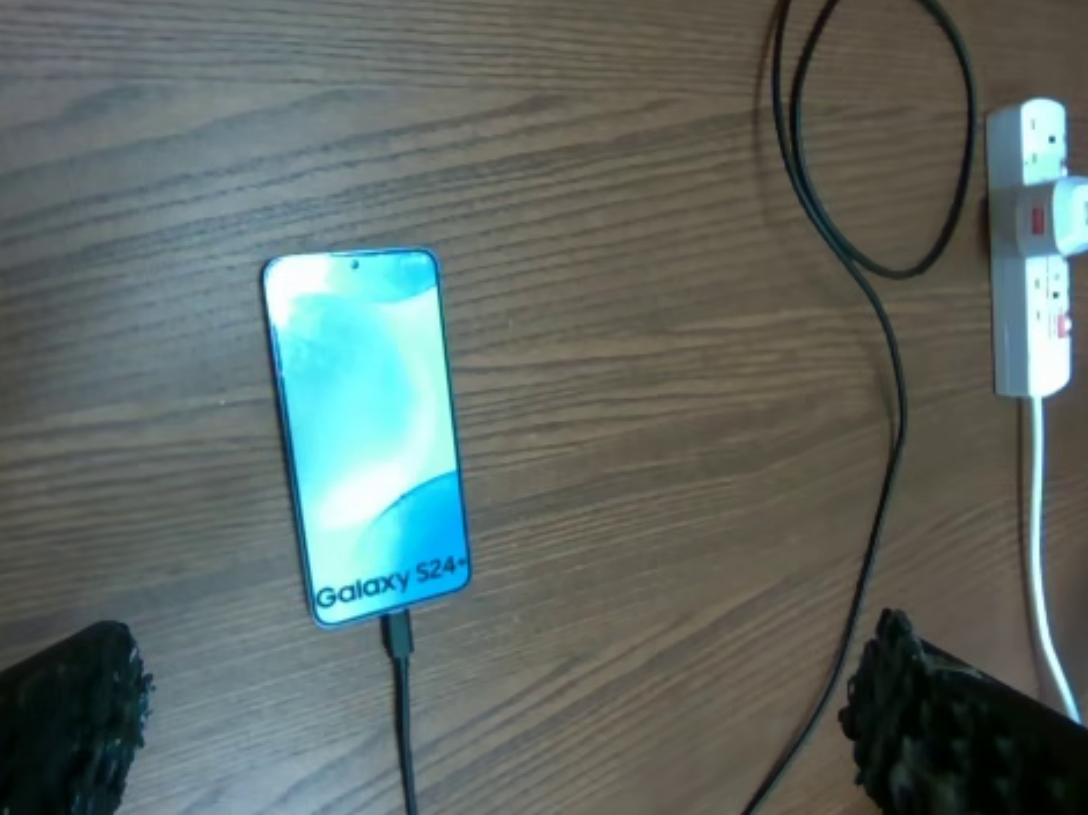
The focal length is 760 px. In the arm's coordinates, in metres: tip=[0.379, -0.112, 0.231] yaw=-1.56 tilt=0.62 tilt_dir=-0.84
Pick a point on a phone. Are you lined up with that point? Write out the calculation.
Phone: at (353, 302)
Where the gripper would land, going straight down: (230, 448)
Error right in the image ≈ 0.049 m
Error up in the image ≈ 0.059 m
Image right, in the arm's axes = (cos(yaw), sin(yaw)) = (cos(-1.56), sin(-1.56)) = (0.011, -1.000)
Image up, in the arm's axes = (-sin(yaw), cos(yaw)) = (1.000, 0.011)
Move = error right × image right + error up × image up = 0.049 × (0.011, -1.000) + 0.059 × (1.000, 0.011) = (0.060, -0.048) m
Target = tip + move = (0.379, -0.112) + (0.060, -0.048) = (0.439, -0.160) m
Distance to move = √(0.060² + (-0.048)²) = 0.077 m
Lined up (within 0.02 m)? 0.077 ≥ 0.02, so no
